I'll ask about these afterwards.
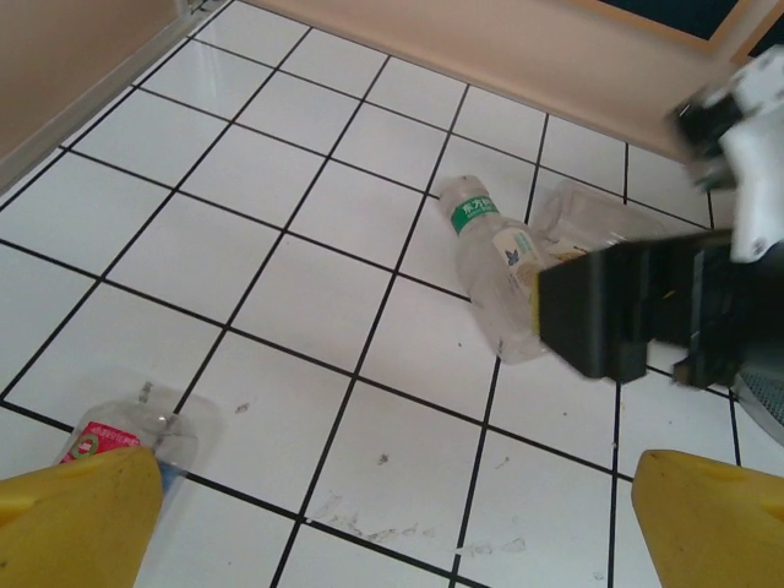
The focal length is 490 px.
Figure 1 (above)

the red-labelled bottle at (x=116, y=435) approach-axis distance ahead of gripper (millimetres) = 121
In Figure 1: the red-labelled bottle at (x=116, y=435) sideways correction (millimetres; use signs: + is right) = -143
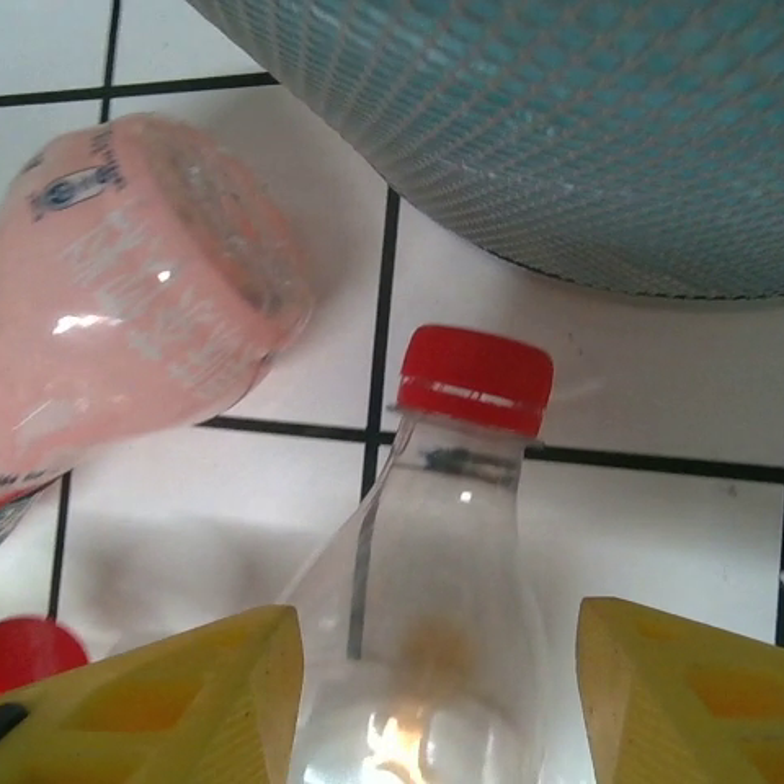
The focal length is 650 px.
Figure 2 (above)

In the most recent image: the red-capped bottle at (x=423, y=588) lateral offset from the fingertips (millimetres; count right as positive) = -2
